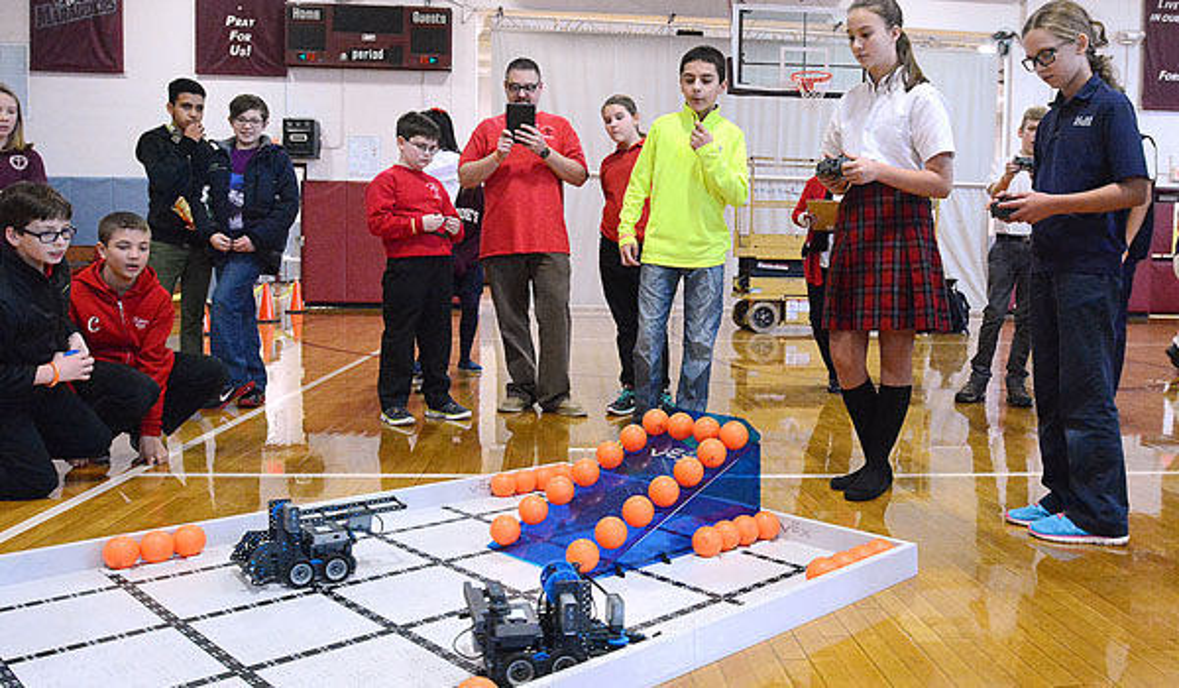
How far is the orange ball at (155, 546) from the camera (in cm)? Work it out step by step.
Endpoints: (139, 546), (174, 546)
Actual span ≈ 8.4 cm
Span in the image = 174 − 139 = 35 px
Focal length ≈ 980 px
Distance from the camera = focal length × actual span / span in the image = 980 × 8.4 / 35 = 235.2 cm
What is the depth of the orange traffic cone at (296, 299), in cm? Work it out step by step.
Endpoints: (298, 280), (291, 314)
Actual span ≈ 38.4 cm
Span in the image = √((298 − 291)² + (314 − 280)²) = 35 px
Distance from the camera = focal length × actual span / span in the image = 980 × 38.4 / 35 = 1075.2 cm
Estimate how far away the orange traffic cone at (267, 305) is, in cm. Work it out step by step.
Endpoints: (262, 283), (272, 323)
Actual span ≈ 38.4 cm
Span in the image = √((272 − 262)² + (323 − 283)²) = 41 px
Distance from the camera = focal length × actual span / span in the image = 980 × 38.4 / 41 = 917.9 cm
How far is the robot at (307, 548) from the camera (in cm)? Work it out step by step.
Endpoints: (231, 560), (406, 506)
Actual span ≈ 40.7 cm
Span in the image = √((406 − 231)² + (560 − 506)²) = 183 px
Distance from the camera = focal length × actual span / span in the image = 980 × 40.7 / 183 = 218.0 cm
